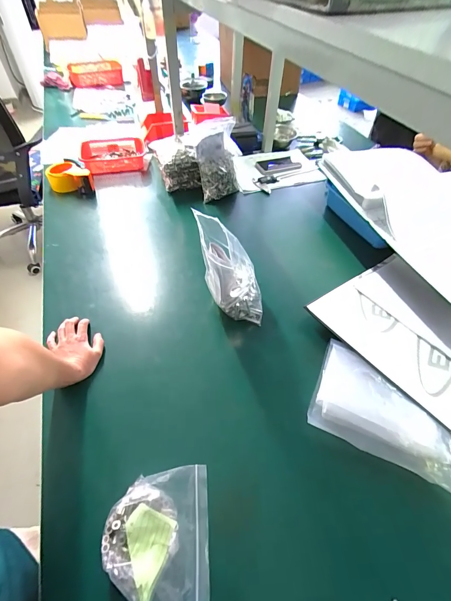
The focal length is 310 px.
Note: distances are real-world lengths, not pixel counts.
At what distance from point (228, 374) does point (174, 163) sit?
0.651 meters

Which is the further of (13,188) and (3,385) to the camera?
(13,188)

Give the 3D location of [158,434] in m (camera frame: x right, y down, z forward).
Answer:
(-0.116, 0.231, 0.527)

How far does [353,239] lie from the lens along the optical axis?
885mm

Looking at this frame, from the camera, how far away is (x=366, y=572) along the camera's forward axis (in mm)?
427

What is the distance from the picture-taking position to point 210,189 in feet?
3.043

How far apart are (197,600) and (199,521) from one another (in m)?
0.069

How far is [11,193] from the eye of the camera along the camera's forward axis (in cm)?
151.4

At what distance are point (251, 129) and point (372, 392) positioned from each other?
0.987 m

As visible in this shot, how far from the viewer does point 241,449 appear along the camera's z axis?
0.516 meters

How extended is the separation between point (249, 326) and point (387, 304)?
1.023ft

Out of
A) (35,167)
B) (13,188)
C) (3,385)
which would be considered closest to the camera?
(3,385)

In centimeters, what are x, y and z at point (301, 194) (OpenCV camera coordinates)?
(25.0, -34.7, 100.1)

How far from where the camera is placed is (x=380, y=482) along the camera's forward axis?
0.472m

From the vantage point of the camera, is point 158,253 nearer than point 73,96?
Yes

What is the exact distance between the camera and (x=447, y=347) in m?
0.611

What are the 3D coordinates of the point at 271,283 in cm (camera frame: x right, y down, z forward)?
(11.6, -4.4, 77.3)

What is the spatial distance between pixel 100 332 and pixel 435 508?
63.8 centimetres

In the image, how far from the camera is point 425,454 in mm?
475

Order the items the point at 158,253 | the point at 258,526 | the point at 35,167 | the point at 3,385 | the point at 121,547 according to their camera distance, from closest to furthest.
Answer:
the point at 3,385
the point at 121,547
the point at 258,526
the point at 158,253
the point at 35,167

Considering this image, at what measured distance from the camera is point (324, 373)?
1.815 feet

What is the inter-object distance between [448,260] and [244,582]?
0.725m

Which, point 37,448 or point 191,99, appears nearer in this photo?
point 37,448
